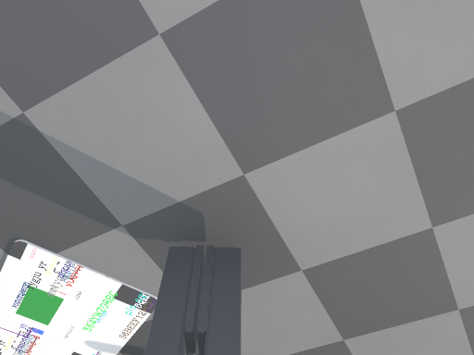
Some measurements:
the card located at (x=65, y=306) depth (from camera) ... 14 centimeters.
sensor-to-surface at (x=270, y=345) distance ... 15 centimeters.
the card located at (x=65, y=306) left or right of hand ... Left.
